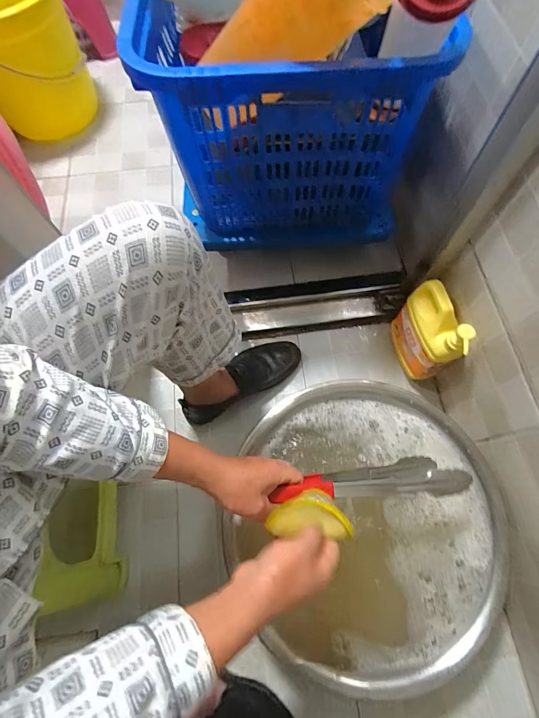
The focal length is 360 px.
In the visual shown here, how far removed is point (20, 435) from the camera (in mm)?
344

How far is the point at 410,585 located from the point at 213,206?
0.734m

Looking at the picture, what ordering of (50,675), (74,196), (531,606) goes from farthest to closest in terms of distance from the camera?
1. (74,196)
2. (531,606)
3. (50,675)

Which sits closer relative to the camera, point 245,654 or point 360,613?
point 360,613

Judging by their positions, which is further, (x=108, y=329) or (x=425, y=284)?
(x=425, y=284)

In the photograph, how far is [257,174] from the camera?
0.618m

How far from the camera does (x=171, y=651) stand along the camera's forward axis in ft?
1.095

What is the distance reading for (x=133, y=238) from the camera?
35.2 cm

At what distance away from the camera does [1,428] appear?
318 millimetres

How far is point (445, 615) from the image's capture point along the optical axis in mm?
567

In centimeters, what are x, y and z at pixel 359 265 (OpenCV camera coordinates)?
(22.2, -23.6, 85.8)

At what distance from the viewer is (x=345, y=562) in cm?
58.9

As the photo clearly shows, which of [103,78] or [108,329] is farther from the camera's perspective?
[103,78]

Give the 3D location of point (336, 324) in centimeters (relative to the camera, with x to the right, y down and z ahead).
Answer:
(16.1, -9.0, 84.9)

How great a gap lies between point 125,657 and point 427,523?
1.557 feet

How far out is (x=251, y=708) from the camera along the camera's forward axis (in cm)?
63.2

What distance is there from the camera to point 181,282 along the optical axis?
398 mm

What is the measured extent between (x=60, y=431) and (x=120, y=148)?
1.027m

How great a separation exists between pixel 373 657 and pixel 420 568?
14.2 cm

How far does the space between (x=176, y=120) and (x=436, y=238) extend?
496 millimetres

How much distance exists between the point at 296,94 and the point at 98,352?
1.360 feet

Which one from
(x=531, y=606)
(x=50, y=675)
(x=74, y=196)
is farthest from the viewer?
(x=74, y=196)

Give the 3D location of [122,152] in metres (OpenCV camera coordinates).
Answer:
(-0.439, -0.632, 1.055)
